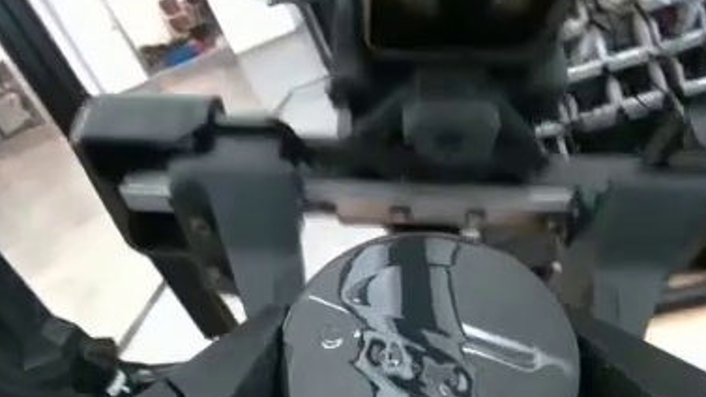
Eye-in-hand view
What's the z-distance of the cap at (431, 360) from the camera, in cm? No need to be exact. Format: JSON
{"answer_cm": 9}
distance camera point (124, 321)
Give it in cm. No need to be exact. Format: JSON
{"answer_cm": 296}
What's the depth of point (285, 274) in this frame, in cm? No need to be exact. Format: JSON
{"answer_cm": 14}
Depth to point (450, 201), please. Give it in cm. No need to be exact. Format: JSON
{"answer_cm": 16}
